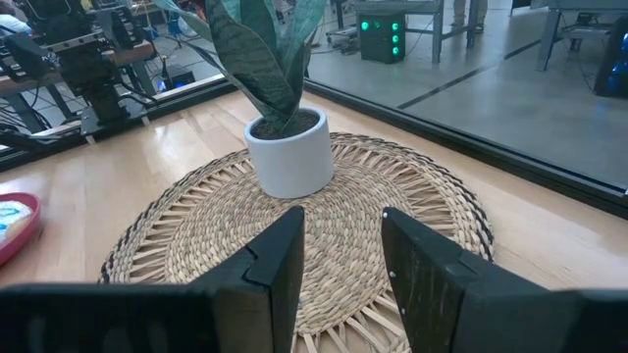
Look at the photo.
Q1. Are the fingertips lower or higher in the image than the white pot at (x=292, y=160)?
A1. The fingertips are lower in the image.

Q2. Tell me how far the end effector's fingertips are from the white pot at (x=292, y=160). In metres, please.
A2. Looks like 0.235 meters.

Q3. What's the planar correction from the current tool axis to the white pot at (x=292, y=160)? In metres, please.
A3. It's 0.033 meters left and 0.050 meters down.

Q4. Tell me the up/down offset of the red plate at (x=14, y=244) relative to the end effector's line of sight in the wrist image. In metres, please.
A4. Just 0.145 meters down.

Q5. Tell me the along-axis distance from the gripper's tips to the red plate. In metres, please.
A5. Around 0.209 meters to go.

